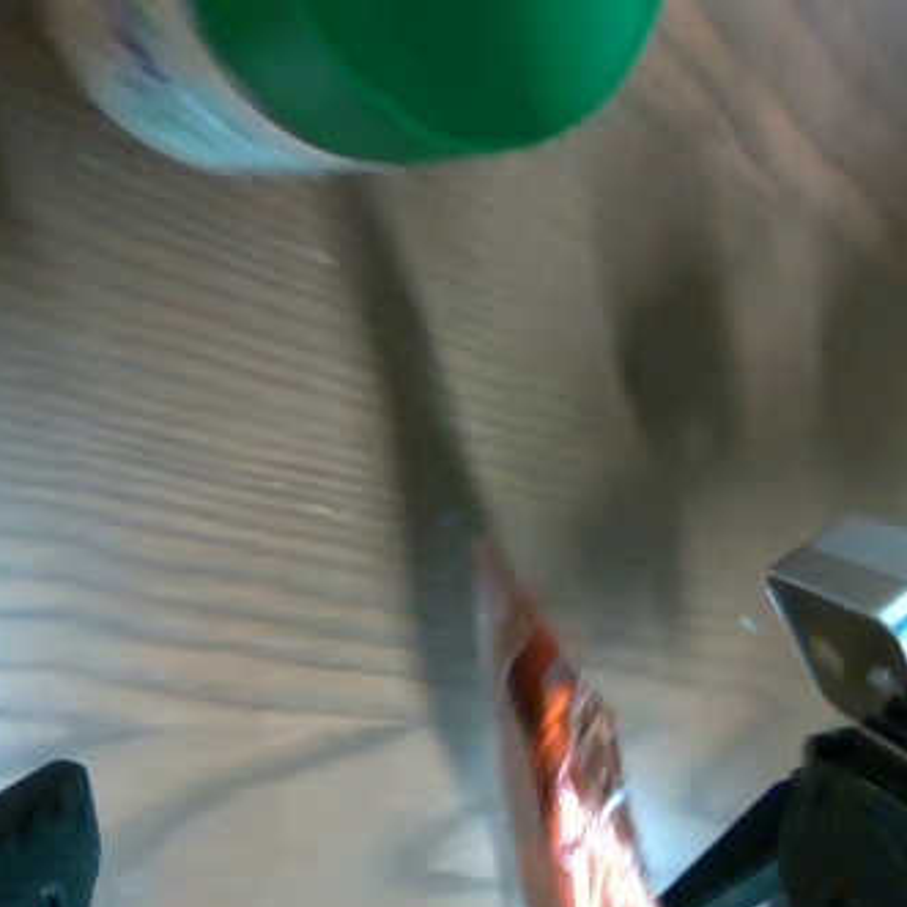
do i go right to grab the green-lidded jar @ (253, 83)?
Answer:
No
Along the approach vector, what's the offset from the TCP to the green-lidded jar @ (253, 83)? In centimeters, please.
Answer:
5
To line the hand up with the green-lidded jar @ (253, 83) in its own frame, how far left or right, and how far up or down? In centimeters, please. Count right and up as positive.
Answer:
[-2, 7]
